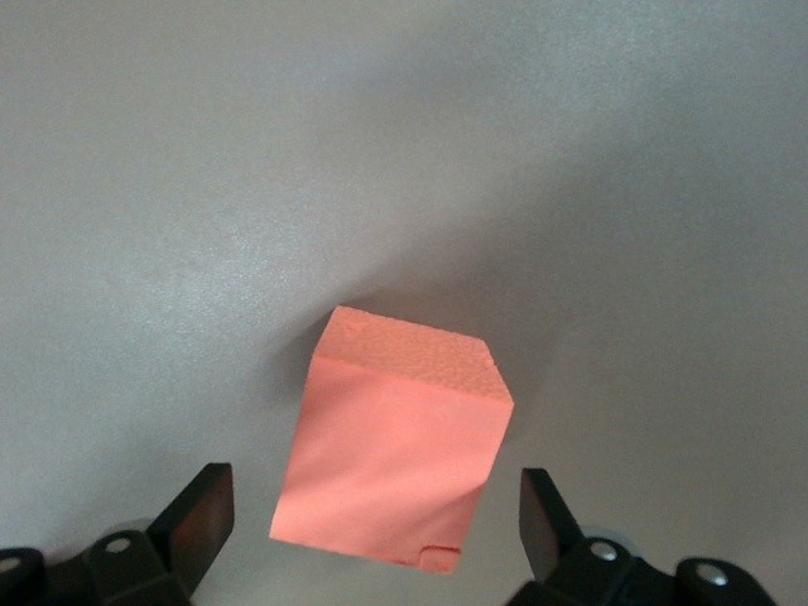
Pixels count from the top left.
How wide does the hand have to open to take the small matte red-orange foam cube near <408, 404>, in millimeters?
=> 58 mm
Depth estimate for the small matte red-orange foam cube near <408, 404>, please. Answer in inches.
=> 5.5 in
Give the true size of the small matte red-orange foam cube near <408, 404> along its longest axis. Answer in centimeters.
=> 8.1 cm
